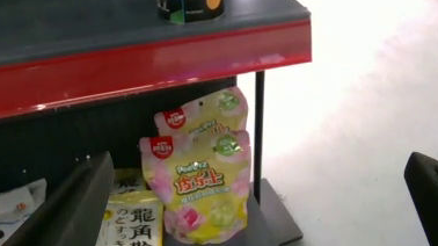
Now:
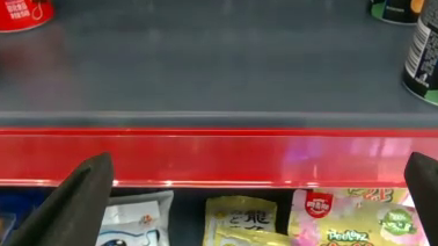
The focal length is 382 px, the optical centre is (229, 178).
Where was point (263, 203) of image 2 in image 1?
[132, 171]
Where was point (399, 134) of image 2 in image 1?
[154, 47]
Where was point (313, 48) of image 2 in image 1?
[96, 3]
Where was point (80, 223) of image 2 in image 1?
on the gripper
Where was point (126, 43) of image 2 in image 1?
out of view
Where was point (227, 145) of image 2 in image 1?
[24, 76]
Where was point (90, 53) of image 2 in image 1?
out of view
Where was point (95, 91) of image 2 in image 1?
out of view
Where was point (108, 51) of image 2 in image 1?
out of view
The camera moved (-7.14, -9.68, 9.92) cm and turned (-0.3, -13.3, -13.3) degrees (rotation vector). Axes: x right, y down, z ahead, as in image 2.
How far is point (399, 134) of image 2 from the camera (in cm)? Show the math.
Same point in image 1: (154, 47)
Lens distortion: small
With the camera's turn undone = (154, 47) rotated by (0.3, 13.3, 13.3) degrees = (275, 43)
Disparity in x = 275 - 399 = -124 px
Pixels from centre = 275 - 229 = 46 px
Depth = (focal length * move right - pixels from centre * move ahead) / disparity = (382 * (-7.14) - 46 * 9.92) / (-124) = (-2727.48 - 456.32) / (-124) = -3183.8 / (-124) = 25.7 cm
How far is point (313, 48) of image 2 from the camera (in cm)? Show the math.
Same point in image 1: (96, 3)
Lens distortion: small
With the camera's turn undone = (96, 3) rotated by (0.3, 13.3, 13.3) degrees = (230, -7)
Disparity in x = 230 - 313 = -83 px
Pixels from centre = 230 - 229 = 1 px
Depth = (focal length * move right - pixels from centre * move ahead) / disparity = (382 * (-7.14) - 1 * 9.92) / (-83) = (-2727.48 - 9.92) / (-83) = -2737.4 / (-83) = 33.0 cm
